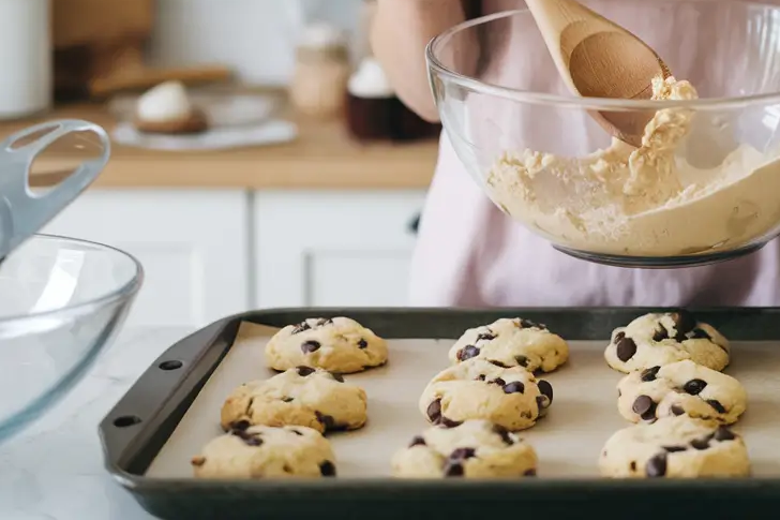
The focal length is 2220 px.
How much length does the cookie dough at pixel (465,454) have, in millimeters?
67 millimeters

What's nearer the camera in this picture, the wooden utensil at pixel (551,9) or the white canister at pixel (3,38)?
The wooden utensil

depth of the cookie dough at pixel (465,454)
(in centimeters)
102.0 centimeters

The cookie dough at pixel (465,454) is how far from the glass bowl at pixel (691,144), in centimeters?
19.7 centimeters

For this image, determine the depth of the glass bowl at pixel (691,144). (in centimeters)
110.4 centimeters

